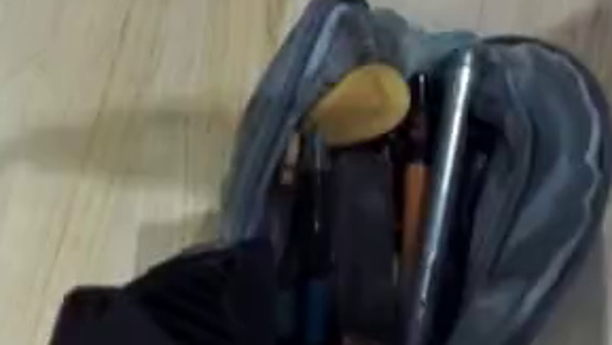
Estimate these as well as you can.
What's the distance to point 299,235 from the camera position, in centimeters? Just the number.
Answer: 26.7
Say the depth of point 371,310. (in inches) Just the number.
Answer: 10.5
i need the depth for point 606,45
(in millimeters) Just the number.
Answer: 318
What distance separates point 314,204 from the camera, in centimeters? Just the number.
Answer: 26.8
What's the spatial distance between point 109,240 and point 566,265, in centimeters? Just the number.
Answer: 17.1
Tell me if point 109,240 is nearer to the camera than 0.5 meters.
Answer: Yes.
